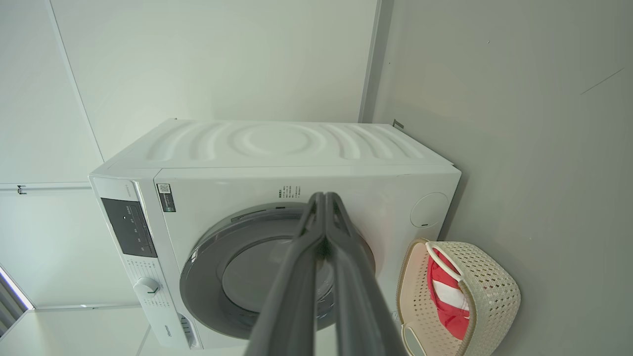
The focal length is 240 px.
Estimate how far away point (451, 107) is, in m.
0.667
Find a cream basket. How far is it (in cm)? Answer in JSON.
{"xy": [488, 287], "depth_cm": 44.9}
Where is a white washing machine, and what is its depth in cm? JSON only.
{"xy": [205, 189], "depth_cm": 47.2}
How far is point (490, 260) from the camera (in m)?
0.510
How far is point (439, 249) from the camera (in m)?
0.524
